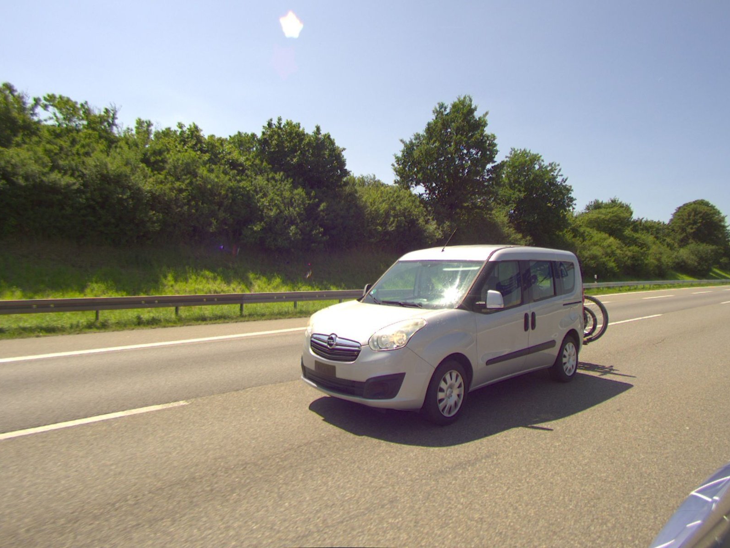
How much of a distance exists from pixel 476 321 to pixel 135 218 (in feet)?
52.8

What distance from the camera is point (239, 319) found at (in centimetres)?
1278

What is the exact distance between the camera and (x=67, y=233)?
51.4 ft

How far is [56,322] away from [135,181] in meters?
7.73

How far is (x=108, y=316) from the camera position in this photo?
35.5ft

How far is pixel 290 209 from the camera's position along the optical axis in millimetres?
21649

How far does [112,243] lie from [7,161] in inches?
160

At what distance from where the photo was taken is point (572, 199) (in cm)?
4156

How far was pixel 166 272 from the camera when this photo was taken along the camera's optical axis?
1643cm

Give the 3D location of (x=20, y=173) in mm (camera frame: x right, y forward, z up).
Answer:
(-11102, 14009, 3103)

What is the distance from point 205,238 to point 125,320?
30.2 feet

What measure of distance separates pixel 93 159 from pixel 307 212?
32.4 feet

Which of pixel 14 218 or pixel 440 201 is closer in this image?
pixel 14 218

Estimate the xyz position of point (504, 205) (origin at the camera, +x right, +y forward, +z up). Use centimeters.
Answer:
(1244, 4111, 593)

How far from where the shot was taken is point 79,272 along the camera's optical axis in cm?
1448

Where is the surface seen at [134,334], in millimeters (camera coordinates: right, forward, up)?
(-5157, 9880, -1290)

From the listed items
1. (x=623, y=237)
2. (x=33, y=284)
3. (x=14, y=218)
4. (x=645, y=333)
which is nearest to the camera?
(x=645, y=333)

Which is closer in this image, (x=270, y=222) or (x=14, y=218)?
(x=14, y=218)

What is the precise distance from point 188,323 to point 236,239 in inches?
370

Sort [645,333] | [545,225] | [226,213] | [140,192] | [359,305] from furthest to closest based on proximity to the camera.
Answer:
1. [545,225]
2. [226,213]
3. [140,192]
4. [645,333]
5. [359,305]

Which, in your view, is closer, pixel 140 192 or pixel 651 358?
pixel 651 358

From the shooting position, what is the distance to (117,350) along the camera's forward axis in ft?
25.7

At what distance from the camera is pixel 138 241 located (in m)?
17.4
